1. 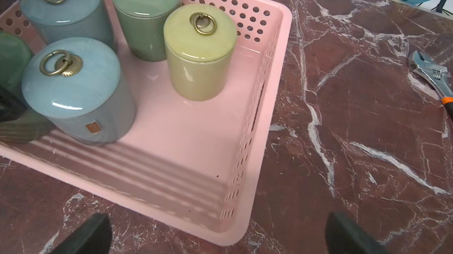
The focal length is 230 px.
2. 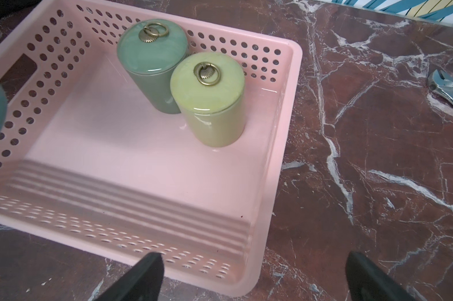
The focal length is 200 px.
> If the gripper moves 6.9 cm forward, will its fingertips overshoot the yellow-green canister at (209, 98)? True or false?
False.
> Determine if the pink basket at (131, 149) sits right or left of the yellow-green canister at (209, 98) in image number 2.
Left.
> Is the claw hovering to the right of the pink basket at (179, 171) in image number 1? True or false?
True.
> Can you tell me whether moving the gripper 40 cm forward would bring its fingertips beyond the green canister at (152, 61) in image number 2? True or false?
True.
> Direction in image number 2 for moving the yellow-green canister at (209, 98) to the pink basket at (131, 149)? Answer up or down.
Down.
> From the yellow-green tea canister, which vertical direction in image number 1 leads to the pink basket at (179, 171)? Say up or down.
Down.
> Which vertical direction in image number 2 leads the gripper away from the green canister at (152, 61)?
Down.
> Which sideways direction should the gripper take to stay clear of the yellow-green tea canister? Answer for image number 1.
Right.
